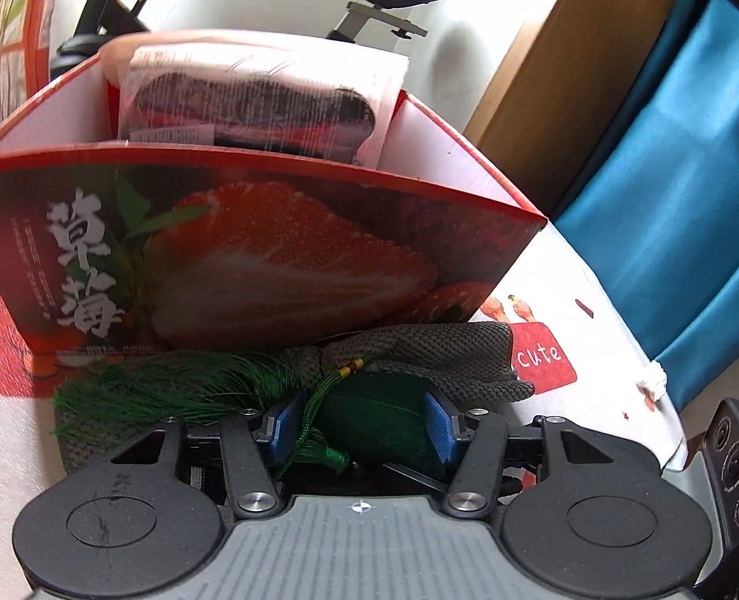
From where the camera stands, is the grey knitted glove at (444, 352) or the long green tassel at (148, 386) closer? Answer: the long green tassel
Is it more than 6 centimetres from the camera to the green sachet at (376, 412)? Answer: yes
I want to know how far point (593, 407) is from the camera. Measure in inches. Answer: 11.4 inches
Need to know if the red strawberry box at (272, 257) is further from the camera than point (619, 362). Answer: no
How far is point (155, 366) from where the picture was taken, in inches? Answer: 5.9 inches
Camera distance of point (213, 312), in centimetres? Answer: 16.3 centimetres
